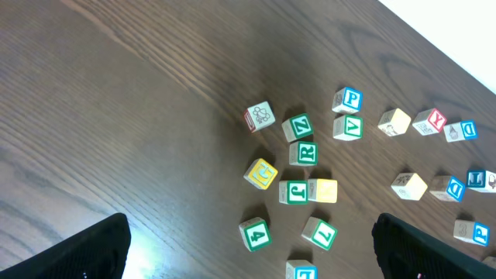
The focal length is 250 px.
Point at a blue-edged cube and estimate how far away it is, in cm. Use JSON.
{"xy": [349, 97], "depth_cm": 37.0}
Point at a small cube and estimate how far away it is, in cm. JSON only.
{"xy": [253, 229], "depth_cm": 31.0}
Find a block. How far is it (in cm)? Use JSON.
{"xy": [260, 173], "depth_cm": 32.2}
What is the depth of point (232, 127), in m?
0.355
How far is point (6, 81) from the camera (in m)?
0.302
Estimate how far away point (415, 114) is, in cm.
43.1
